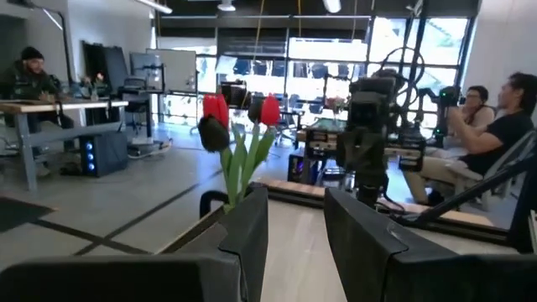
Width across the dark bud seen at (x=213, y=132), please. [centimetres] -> about 3.1 centimeters
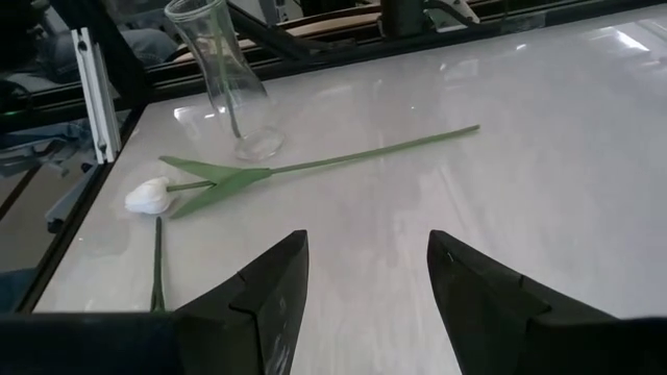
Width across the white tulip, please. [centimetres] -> about 4.0 centimeters
